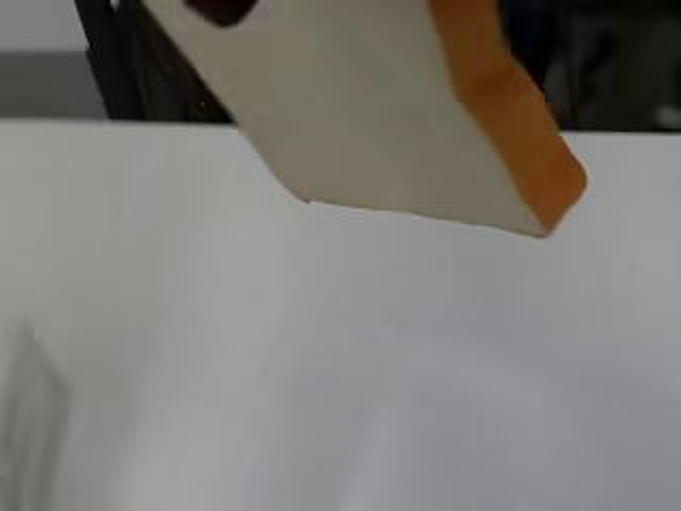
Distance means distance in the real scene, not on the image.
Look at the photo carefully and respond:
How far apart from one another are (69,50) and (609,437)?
126.7cm

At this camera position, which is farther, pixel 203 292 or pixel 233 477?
pixel 203 292

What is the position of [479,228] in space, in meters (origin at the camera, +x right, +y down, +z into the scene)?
(0.106, -0.021, 0.504)

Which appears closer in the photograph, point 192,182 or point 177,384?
point 177,384

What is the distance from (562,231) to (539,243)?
0.025m

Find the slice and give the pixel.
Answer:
[371,118]

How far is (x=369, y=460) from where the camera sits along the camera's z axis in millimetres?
376

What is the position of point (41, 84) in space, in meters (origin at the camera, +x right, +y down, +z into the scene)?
(-0.630, -0.359, 1.360)

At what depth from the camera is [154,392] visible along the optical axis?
41.5 cm

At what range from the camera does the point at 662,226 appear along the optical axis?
1.633ft

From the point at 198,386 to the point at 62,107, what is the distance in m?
1.173

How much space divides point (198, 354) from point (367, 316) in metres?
0.117

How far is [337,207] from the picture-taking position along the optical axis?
52.8 cm

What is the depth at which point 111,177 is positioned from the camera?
22.19 inches

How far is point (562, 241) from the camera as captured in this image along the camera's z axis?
0.491 m

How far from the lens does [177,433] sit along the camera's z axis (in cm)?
39.4

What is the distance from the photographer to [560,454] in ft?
1.224

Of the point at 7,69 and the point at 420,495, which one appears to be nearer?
the point at 420,495
